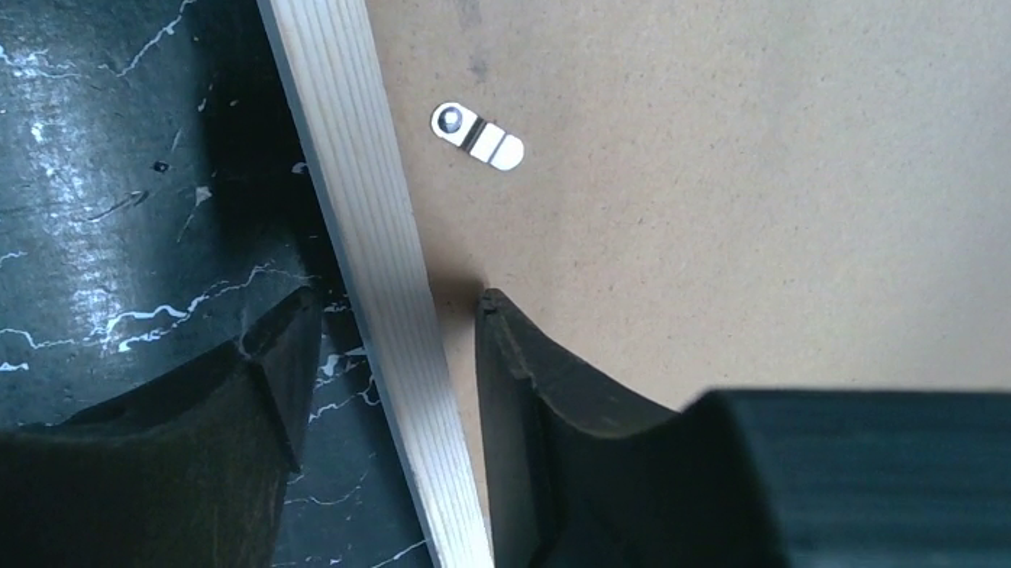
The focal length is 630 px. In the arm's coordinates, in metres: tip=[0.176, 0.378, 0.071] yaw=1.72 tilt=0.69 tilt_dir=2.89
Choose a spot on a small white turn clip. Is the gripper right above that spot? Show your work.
Small white turn clip: at (458, 125)
Going straight down, the gripper lands at: (393, 301)
Gap right in the picture: about 0.022 m
Gap up in the picture: about 0.040 m
Picture right, in the arm's axes = (cos(yaw), sin(yaw)) = (cos(1.72), sin(1.72)) = (-0.149, 0.989)
Picture up, in the arm's axes = (-sin(yaw), cos(yaw)) = (-0.989, -0.149)
Move = gap right * picture right + gap up * picture up = 0.022 * (-0.149, 0.989) + 0.040 * (-0.989, -0.149) = (-0.043, 0.016) m
Target = tip + move = (0.176, 0.378) + (-0.043, 0.016) = (0.133, 0.394) m
Length of the move = sqrt((-0.043)^2 + 0.016^2) = 0.046 m
Lined up (within 0.02 m)? 0.046 >= 0.02, so no
